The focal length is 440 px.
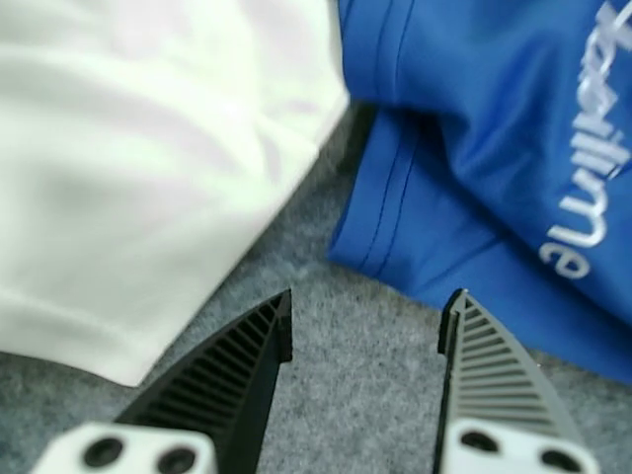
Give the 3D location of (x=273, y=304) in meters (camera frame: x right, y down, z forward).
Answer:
(-0.012, 0.019, 0.128)

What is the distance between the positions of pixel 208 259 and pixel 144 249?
2.0 cm

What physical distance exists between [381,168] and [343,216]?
0.067 ft

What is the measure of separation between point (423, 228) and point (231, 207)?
0.063m

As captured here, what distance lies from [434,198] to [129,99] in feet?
0.323

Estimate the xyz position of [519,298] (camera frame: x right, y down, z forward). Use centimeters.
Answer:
(6.8, 2.0, 14.9)

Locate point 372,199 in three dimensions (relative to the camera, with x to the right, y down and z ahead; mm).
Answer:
(19, -12, 146)

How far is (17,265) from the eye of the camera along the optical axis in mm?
121

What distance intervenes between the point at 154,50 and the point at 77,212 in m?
0.051

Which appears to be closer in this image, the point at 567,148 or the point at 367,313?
the point at 567,148

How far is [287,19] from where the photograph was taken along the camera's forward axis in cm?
13.0

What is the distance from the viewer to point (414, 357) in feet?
0.508

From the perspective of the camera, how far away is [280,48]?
5.19 inches

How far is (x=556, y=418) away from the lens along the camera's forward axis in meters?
0.079

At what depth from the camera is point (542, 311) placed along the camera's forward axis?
14.8 centimetres

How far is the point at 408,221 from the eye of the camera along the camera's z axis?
0.147m

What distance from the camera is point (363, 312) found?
6.11 inches

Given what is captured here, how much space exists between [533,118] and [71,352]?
0.150 metres

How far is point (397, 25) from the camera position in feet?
0.388

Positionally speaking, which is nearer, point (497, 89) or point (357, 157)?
point (497, 89)
